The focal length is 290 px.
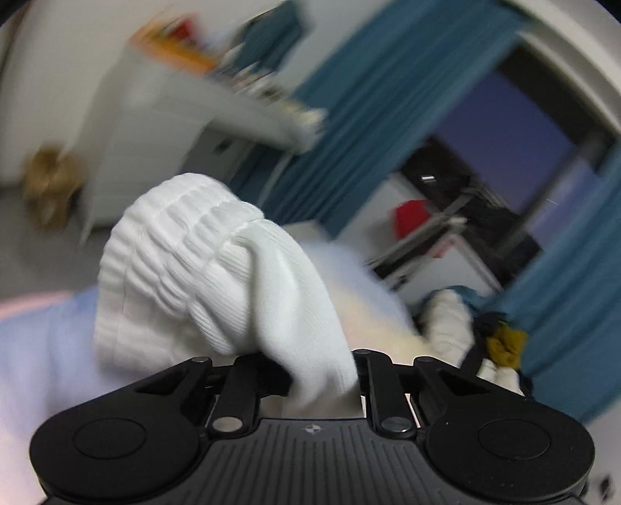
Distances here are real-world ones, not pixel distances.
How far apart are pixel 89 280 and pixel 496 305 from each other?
1.973m

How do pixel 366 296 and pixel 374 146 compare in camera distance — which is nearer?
pixel 366 296

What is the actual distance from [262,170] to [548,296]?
205.4cm

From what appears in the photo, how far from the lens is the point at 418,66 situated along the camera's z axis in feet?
4.640

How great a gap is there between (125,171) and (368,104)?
57.22 inches

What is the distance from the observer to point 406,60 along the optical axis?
56.46 inches

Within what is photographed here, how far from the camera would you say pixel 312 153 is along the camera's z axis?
1823 millimetres

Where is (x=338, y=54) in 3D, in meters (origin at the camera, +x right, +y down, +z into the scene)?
(0.164, -1.508, 1.579)

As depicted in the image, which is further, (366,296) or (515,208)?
(515,208)

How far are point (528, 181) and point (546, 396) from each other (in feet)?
4.753

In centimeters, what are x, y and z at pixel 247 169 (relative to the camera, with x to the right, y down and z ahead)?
(-49.4, -76.5, 201.2)

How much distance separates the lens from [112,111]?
732mm

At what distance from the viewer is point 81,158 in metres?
0.879

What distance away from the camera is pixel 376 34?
1.446 meters

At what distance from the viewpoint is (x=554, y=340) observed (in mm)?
1325

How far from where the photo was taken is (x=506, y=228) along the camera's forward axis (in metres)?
1.591

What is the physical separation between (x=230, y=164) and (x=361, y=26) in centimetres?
141.7

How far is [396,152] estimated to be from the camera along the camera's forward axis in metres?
1.612

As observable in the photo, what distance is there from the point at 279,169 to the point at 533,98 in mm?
1908

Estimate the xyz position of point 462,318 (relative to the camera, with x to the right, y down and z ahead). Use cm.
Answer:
(72.4, 22.0, 128.5)

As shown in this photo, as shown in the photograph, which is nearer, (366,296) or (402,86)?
(366,296)
